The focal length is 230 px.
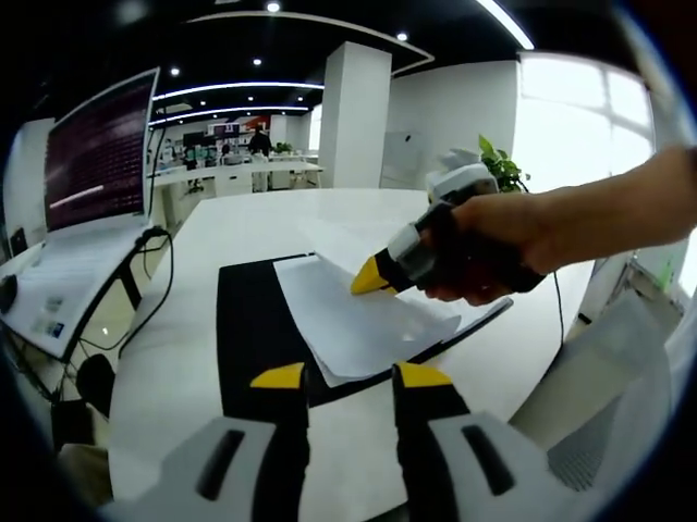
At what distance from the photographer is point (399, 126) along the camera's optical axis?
3351 millimetres

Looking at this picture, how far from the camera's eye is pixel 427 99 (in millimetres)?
2758

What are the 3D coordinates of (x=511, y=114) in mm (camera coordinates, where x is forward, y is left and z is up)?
(1737, -1846, 1687)

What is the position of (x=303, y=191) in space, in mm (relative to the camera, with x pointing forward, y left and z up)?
(1074, 234, 340)

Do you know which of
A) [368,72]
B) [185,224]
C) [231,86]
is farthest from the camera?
[231,86]

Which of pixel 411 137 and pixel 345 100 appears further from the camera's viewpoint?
pixel 411 137

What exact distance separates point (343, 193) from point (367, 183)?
2.198 m

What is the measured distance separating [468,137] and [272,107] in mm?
5724

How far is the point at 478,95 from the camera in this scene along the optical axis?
202.0cm

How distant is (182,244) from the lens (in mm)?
487

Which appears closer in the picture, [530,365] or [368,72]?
[530,365]

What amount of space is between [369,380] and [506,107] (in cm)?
305.3

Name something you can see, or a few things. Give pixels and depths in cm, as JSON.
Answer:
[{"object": "folder", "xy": [245, 327], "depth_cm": 27.9}, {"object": "loose page", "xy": [359, 320], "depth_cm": 31.0}]

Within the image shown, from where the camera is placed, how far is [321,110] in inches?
111.73

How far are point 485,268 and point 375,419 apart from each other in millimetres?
176

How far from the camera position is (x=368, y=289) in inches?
9.52

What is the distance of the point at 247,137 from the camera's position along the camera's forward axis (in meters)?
4.176

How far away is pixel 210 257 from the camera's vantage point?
0.439 m
